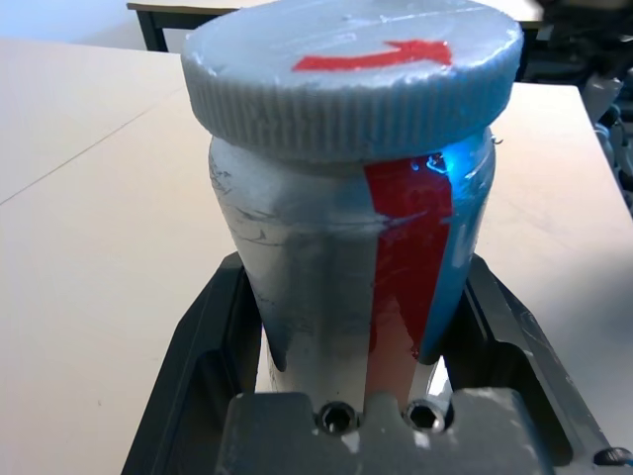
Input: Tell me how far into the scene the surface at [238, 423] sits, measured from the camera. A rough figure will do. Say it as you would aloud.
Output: Seven centimetres.
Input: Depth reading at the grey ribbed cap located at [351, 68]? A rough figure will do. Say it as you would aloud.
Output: Six centimetres.
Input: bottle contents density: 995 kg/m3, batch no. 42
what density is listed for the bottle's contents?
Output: 995 kg/m3
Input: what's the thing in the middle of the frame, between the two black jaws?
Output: a bottle with a screw cap
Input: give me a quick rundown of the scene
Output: A black gripper is holding a capped bottle over a pale tabletop. Another table edge is visible at the back, and there's some dark clutter on the right. Blue light is reflecting off the bottle's right side.
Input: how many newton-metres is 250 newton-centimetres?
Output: 250 N·cm is 2.5 N·m.
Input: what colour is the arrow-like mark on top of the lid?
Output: The mark on the lid is red.
